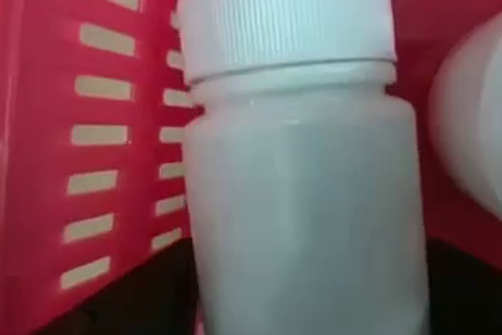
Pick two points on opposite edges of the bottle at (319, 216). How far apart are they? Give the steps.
Actual span ≈ 3.9 cm
Opposite edges: (191, 228), (421, 207)
Span in pixels = √((421 - 191)² + (228 - 207)²) = 231 px
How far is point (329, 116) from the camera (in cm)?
7.6
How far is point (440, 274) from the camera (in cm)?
9.4
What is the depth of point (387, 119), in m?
0.08
